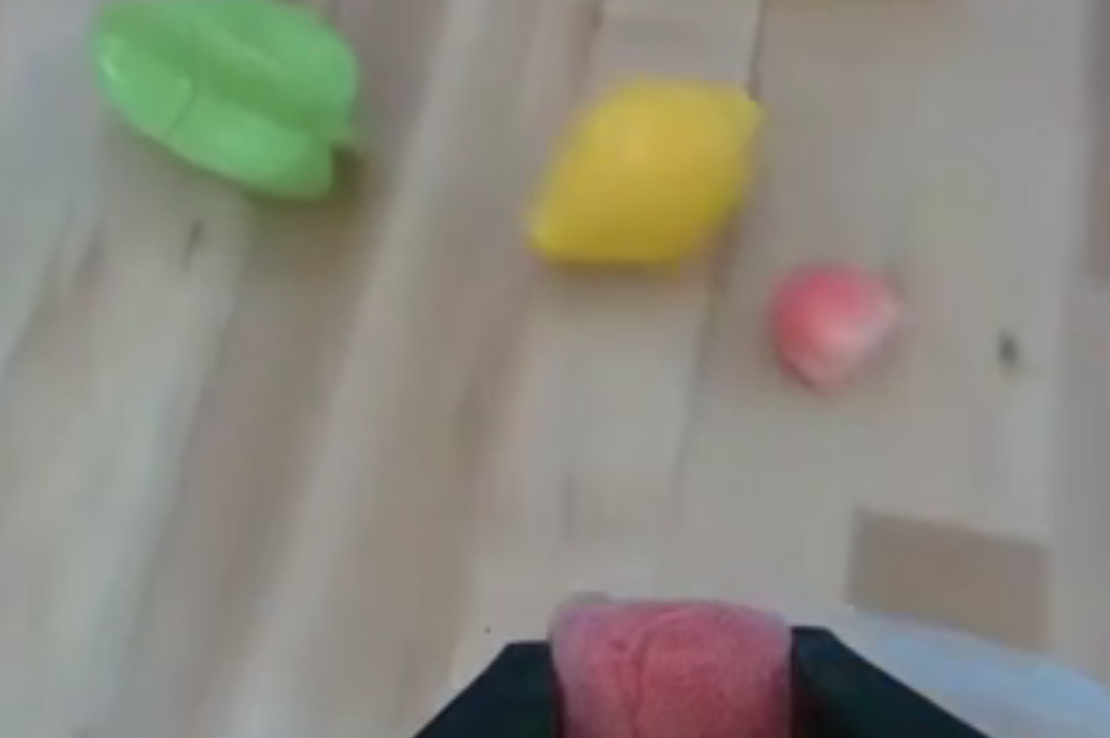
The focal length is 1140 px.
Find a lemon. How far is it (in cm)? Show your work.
Pixel: (642, 187)
Edges: (554, 165), (746, 179)
Size in the image = √((746 - 554)² + (179 - 165)²) = 193 px
Real size ≈ 4.7 cm
Distance = focal length · real size / size in the image = 1140 · 4.7 / 193 = 27.8 cm
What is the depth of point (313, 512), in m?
0.28
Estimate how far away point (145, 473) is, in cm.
28.3
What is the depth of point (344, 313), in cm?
29.6
